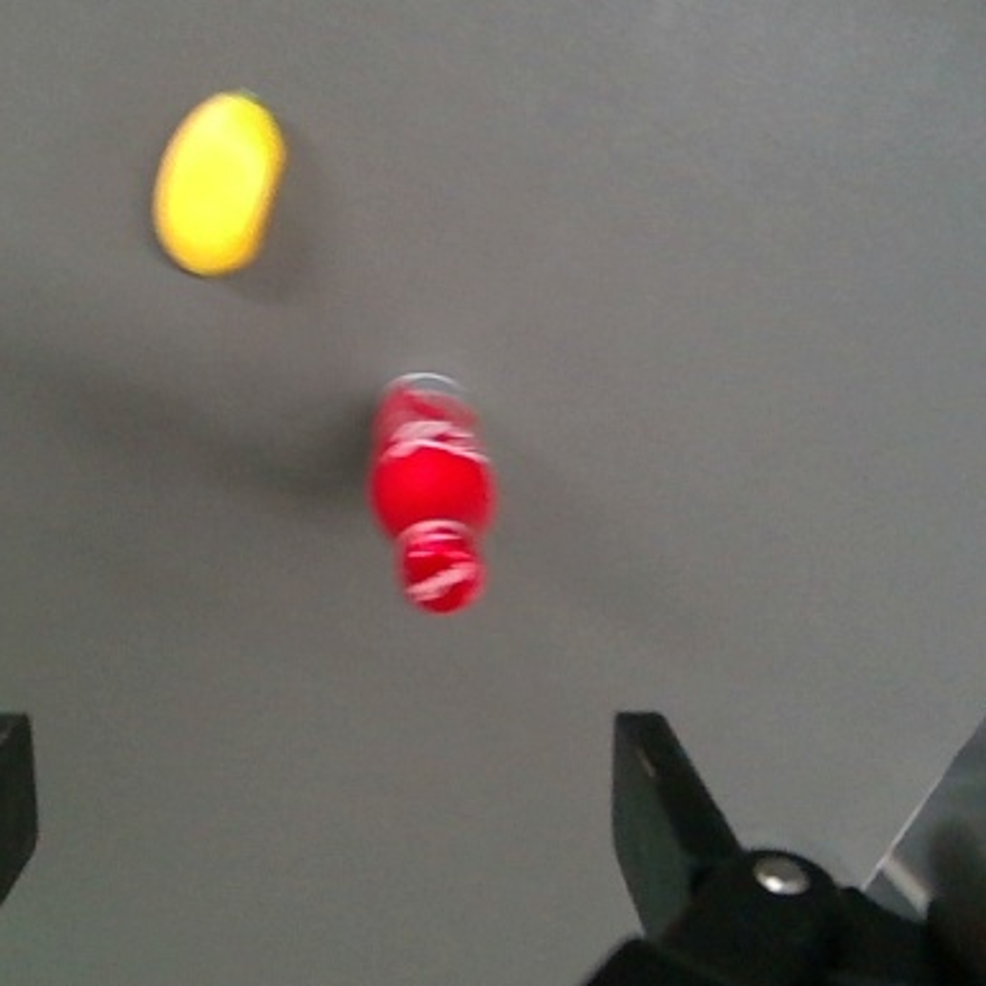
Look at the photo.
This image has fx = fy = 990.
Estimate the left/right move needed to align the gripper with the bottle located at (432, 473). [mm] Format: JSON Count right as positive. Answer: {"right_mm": 31}
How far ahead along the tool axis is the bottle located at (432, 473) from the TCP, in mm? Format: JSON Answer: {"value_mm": 219}
